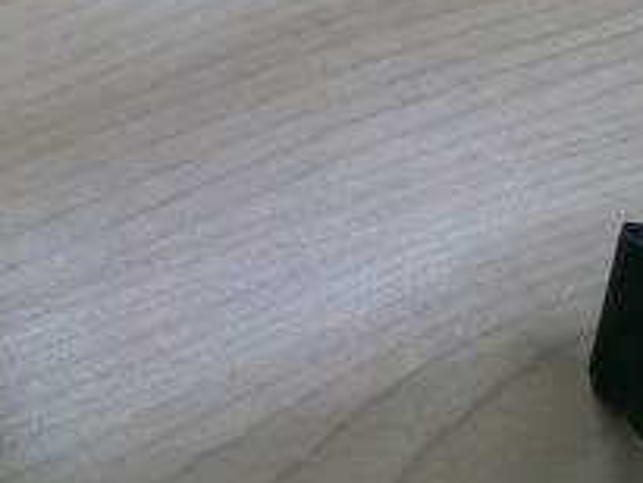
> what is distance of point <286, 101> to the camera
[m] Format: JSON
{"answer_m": 0.115}
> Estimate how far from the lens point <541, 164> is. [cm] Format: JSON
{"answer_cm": 11.7}
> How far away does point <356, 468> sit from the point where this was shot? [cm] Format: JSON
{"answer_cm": 9.3}
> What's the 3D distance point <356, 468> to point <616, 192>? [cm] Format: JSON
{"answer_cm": 6.1}
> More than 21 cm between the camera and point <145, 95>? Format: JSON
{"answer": false}
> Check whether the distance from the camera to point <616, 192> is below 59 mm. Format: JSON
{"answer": false}
